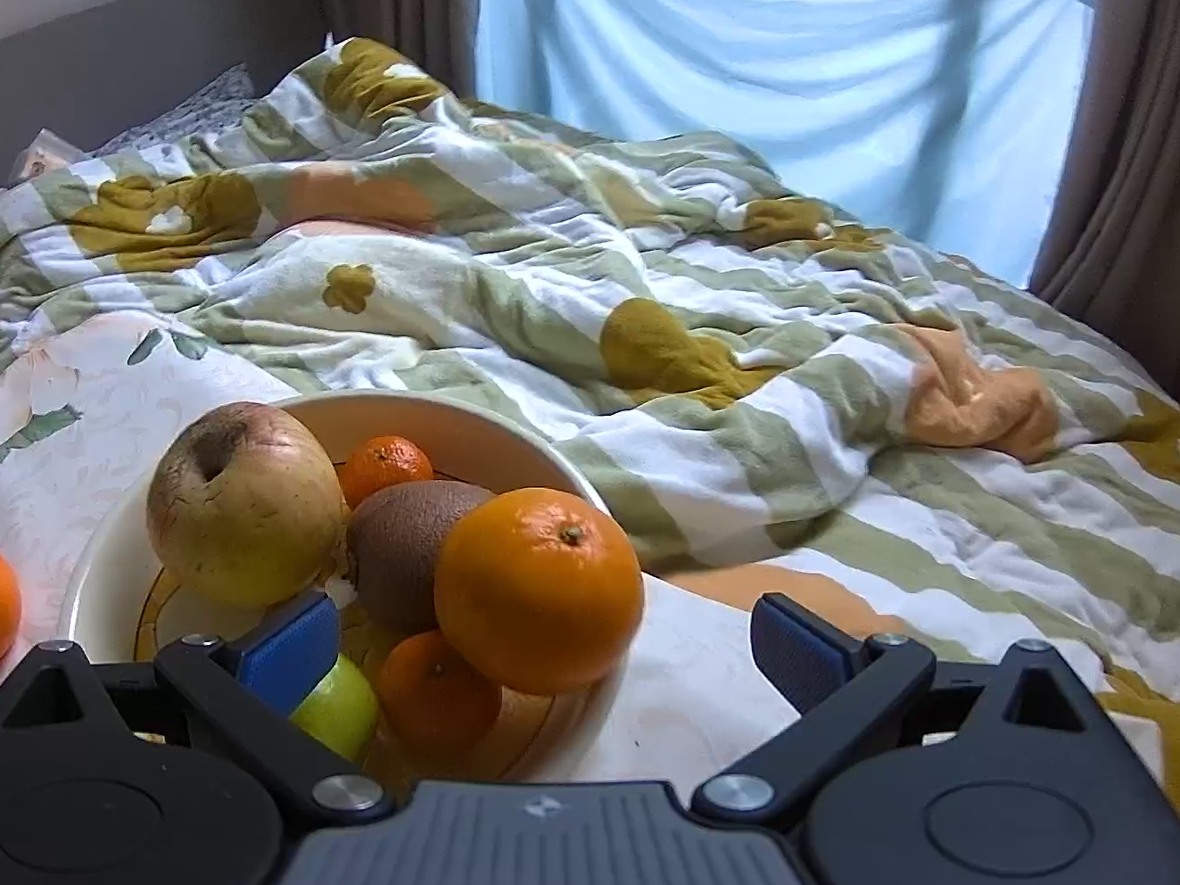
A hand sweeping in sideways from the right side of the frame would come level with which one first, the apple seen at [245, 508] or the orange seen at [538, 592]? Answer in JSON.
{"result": "the orange"}
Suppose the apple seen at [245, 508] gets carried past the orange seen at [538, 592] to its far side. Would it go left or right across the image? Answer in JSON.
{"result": "right"}
